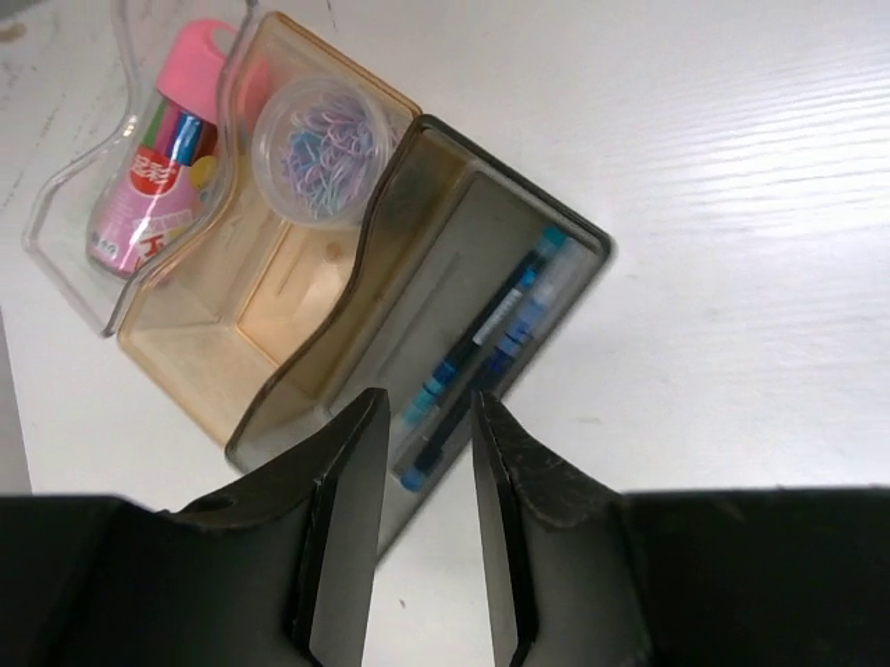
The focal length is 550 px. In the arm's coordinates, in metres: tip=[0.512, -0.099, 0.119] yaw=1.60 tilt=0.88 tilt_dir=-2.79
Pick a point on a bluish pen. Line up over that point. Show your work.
Bluish pen: at (516, 332)
Where the gripper would land: (518, 362)
Offset right in the image: about 0.000 m
Offset up in the image: about 0.014 m
Image right, in the arm's axes = (cos(yaw), sin(yaw)) = (cos(1.60), sin(1.60)) = (-0.029, 1.000)
Image up, in the arm's axes = (-sin(yaw), cos(yaw)) = (-1.000, -0.029)
Move = offset right * image right + offset up * image up = 0.000 * (-0.029, 1.000) + 0.014 * (-1.000, -0.029) = (-0.014, 0.000) m
Target = tip + move = (0.512, -0.099) + (-0.014, 0.000) = (0.498, -0.099) m
Length of the move = sqrt((-0.014)^2 + 0.000^2) = 0.014 m
Lined up before moving (within 0.02 m)? 0.014 < 0.02, so yes
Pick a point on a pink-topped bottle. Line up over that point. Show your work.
Pink-topped bottle: at (153, 179)
Where the gripper would land: (518, 362)
Offset right in the image: about -0.168 m
Offset up in the image: about 0.087 m
Image right, in the arm's axes = (cos(yaw), sin(yaw)) = (cos(1.60), sin(1.60)) = (-0.029, 1.000)
Image up, in the arm's axes = (-sin(yaw), cos(yaw)) = (-1.000, -0.029)
Move = offset right * image right + offset up * image up = -0.168 * (-0.029, 1.000) + 0.087 * (-1.000, -0.029) = (-0.082, -0.171) m
Target = tip + move = (0.512, -0.099) + (-0.082, -0.171) = (0.430, -0.270) m
Length of the move = sqrt((-0.082)^2 + (-0.171)^2) = 0.190 m
Lined up before moving (within 0.02 m)? 0.190 >= 0.02, so no
